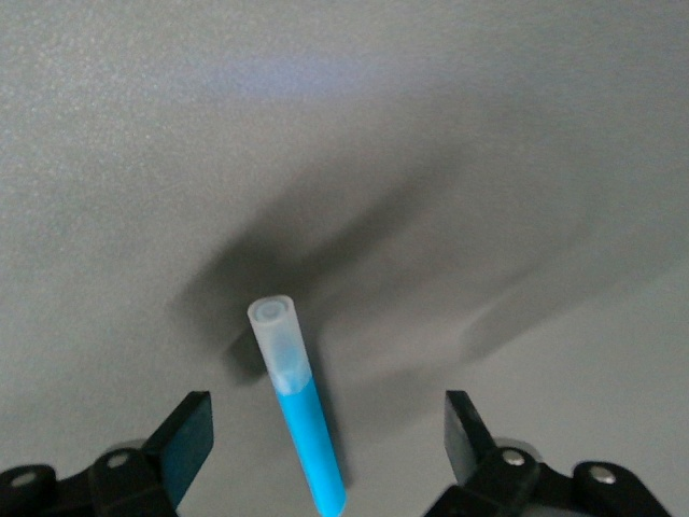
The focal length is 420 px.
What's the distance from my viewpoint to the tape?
I can't spot any tape.
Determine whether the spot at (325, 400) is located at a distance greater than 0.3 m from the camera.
No
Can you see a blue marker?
Yes
